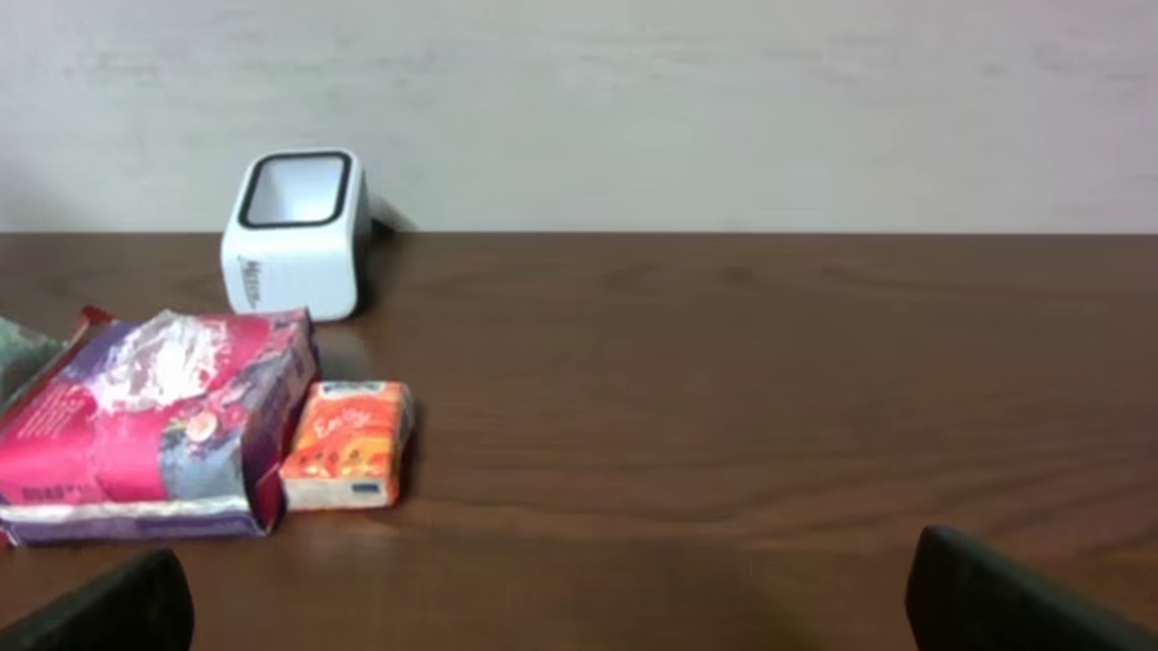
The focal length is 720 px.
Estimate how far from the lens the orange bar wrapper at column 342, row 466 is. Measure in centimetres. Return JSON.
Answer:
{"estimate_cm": 32.3}
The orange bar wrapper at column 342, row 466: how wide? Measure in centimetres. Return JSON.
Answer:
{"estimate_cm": 5.2}
